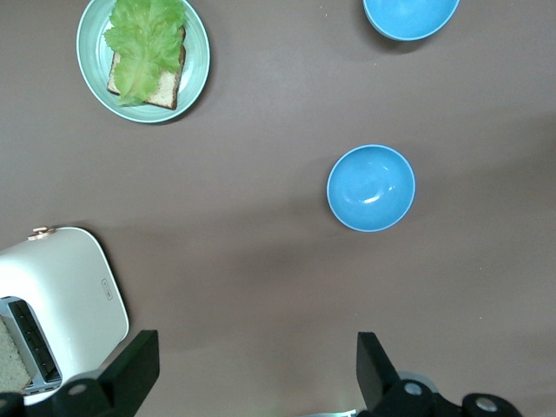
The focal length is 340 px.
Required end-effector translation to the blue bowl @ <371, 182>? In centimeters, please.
15.7 centimetres to the right, 7.7 centimetres up, 39.3 centimetres forward
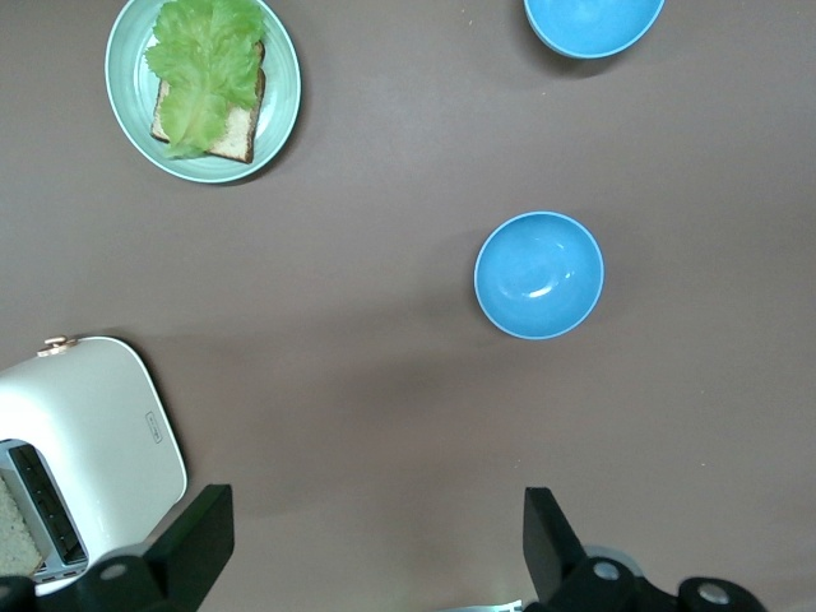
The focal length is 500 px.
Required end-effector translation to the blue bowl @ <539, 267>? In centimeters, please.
15.2 centimetres to the right, 7.7 centimetres up, 39.3 centimetres forward
